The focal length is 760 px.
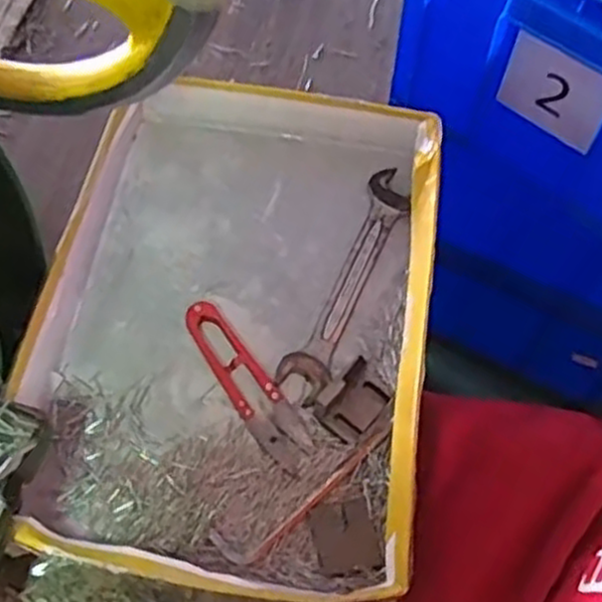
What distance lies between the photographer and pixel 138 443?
1.392ft

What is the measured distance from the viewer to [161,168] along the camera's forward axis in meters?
0.511

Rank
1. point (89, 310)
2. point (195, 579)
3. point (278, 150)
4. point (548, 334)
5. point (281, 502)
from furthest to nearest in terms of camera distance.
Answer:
1. point (548, 334)
2. point (278, 150)
3. point (89, 310)
4. point (281, 502)
5. point (195, 579)

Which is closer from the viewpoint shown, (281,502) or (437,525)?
(281,502)

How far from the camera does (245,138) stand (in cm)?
53.1

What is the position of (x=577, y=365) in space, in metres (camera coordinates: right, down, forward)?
(0.397, 0.092, 1.091)

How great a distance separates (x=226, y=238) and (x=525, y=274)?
0.605 m

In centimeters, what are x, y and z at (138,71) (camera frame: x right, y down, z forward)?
(-7.7, -10.9, 36.0)

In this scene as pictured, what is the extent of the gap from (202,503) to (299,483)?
5.3 cm

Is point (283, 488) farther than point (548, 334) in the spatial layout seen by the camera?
No

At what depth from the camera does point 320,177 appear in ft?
1.720

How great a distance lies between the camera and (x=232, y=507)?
0.409 m

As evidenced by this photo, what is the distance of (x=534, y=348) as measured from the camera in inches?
43.61

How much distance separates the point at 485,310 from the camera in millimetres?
1098

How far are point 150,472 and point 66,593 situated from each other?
7.2cm

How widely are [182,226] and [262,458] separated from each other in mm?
161

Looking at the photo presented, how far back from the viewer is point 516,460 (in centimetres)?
49.9

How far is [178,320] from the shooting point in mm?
460

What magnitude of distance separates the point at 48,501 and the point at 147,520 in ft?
0.182

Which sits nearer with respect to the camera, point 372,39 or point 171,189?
point 171,189

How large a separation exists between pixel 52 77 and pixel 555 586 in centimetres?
37.1

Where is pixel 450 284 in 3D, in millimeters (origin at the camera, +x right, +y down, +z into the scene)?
(215, -24, 1093)

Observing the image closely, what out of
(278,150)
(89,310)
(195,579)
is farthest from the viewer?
(278,150)
